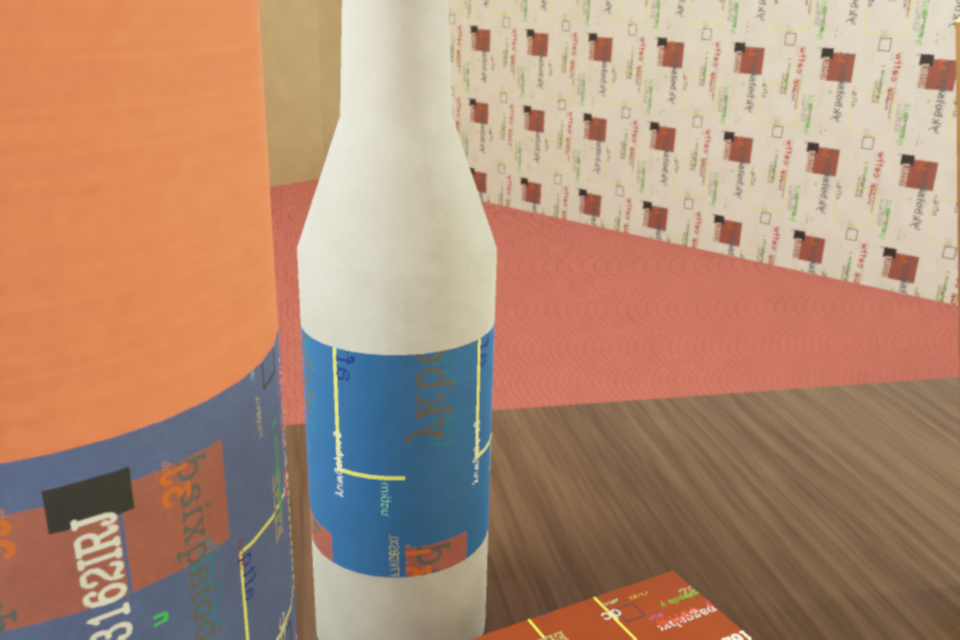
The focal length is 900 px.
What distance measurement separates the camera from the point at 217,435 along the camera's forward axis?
13.5 centimetres

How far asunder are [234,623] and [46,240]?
0.07 meters

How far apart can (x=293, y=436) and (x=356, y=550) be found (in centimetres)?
17.8

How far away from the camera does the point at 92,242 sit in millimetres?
112

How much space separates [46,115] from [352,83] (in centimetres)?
14.7

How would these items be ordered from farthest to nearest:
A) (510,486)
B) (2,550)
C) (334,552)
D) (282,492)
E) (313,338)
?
(510,486) → (334,552) → (313,338) → (282,492) → (2,550)

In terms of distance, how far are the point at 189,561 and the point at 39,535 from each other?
24 millimetres

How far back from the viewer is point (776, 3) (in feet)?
9.07

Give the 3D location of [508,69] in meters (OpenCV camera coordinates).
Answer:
(0.111, -0.980, 3.501)

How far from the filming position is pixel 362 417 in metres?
0.26

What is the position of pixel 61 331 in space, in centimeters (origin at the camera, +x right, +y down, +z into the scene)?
(-5.2, 0.1, 11.2)

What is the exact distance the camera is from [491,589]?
337 millimetres

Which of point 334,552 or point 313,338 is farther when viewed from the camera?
point 334,552

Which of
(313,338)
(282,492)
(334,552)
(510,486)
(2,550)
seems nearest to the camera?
(2,550)

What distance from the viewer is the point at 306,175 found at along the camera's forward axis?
4056mm

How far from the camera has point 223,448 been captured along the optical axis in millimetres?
137

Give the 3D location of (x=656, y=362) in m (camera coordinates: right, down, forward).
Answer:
(0.431, 0.104, 2.186)

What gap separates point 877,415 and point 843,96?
249.9 centimetres

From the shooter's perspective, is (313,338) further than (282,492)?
Yes

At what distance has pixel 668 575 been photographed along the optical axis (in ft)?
1.00

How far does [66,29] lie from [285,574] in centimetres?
10.3

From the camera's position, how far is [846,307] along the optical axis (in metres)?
2.60
